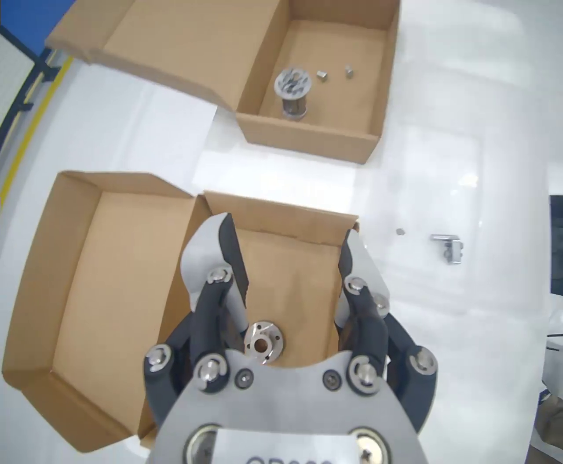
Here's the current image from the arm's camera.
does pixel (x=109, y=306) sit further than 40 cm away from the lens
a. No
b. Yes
a
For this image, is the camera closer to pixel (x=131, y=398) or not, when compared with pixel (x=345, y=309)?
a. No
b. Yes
a
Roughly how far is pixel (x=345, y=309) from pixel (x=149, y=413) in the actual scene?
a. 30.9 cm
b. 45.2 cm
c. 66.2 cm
a
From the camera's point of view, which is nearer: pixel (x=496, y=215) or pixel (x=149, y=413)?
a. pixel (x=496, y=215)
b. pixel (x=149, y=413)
b
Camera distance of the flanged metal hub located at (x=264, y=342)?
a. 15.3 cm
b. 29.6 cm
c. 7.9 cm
b
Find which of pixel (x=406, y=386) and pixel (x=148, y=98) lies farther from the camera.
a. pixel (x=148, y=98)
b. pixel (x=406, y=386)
a
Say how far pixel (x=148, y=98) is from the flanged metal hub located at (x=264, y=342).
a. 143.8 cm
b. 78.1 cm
a
